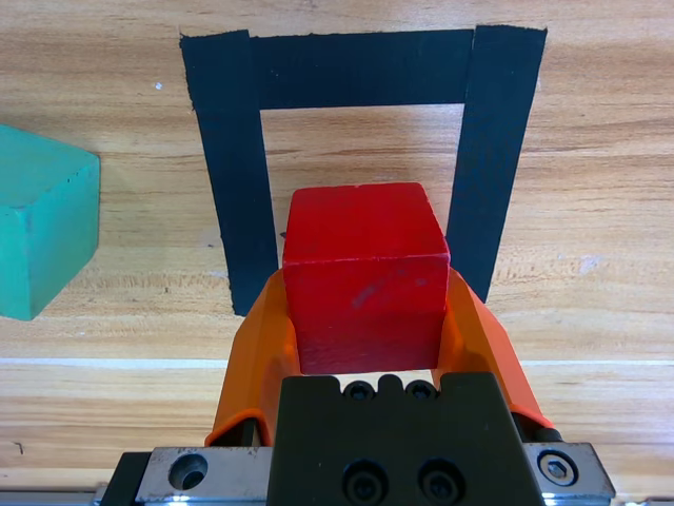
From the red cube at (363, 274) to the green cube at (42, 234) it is 0.090 m.
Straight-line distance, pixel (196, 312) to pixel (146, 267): 0.027 m.
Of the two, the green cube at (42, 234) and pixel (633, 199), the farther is pixel (633, 199).
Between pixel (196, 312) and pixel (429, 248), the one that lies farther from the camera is pixel (196, 312).
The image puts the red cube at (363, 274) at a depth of 0.099 m.
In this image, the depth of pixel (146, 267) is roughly 0.161 m.
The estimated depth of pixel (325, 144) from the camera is 0.132 m.
